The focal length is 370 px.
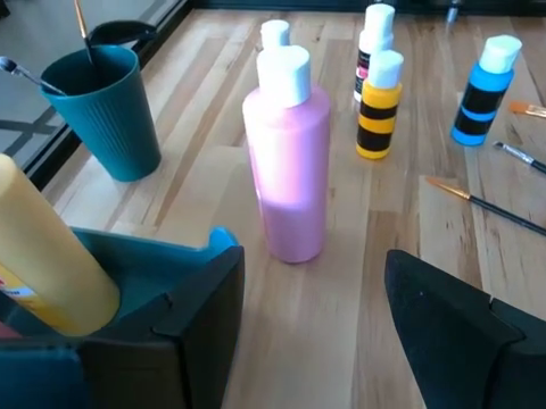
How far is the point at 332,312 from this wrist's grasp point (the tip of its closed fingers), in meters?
0.169

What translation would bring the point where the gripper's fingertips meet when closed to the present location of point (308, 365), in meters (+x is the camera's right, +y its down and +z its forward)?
(0.010, 0.087, 0.134)

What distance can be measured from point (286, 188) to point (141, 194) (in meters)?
0.189

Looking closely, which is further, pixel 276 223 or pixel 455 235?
pixel 455 235

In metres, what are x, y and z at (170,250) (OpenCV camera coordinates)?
(-0.070, 0.031, 0.253)

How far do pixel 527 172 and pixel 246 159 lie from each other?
26.8cm

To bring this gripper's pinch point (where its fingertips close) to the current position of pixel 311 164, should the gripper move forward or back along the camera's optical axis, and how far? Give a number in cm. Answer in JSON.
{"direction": "forward", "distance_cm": 10.5}

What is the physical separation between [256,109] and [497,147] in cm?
28.0

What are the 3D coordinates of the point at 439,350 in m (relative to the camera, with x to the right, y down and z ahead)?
(0.035, 0.031, 0.075)

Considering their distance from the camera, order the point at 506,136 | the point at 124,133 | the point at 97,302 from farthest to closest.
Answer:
the point at 506,136 → the point at 124,133 → the point at 97,302

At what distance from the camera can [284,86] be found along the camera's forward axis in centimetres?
18.4

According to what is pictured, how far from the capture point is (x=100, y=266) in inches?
11.33

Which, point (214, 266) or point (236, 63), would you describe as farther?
point (236, 63)

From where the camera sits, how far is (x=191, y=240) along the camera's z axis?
31.8 cm

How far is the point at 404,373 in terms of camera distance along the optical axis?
233mm

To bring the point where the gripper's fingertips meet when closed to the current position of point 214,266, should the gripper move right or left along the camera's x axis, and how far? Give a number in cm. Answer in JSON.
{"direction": "left", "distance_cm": 2.8}

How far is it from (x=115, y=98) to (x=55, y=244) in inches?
5.39

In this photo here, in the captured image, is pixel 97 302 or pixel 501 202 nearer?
pixel 97 302

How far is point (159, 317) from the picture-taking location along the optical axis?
6.6 centimetres

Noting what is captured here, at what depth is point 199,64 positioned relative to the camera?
0.508 m

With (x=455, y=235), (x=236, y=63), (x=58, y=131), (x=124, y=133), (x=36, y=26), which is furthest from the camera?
(x=36, y=26)

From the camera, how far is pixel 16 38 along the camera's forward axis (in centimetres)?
272.9

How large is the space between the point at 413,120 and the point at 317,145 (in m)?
0.232

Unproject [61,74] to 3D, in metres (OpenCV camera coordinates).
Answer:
(-0.183, -0.113, 0.325)

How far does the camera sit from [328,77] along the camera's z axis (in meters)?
0.461

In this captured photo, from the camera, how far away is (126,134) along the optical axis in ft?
1.074

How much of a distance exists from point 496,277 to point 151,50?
513mm
